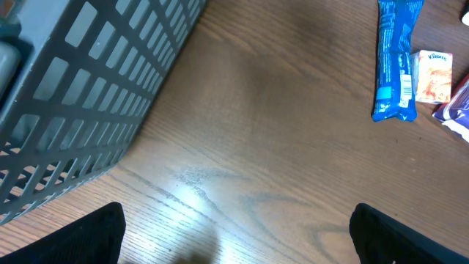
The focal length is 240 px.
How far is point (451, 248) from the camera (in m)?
0.371
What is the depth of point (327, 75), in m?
0.376
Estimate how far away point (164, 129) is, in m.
0.362
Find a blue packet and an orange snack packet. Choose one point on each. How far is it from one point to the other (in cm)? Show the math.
Blue packet: pixel (399, 11), depth ≈ 35.7 cm
Orange snack packet: pixel (432, 63), depth ≈ 35.1 cm
Offset across the image ≈ 9.3 cm
Depth offset = 35.7 - 35.1 = 0.6 cm
Straight-line distance = √(offset across the image² + depth offset²) = √(9.3² + 0.6²) = 9.3 cm
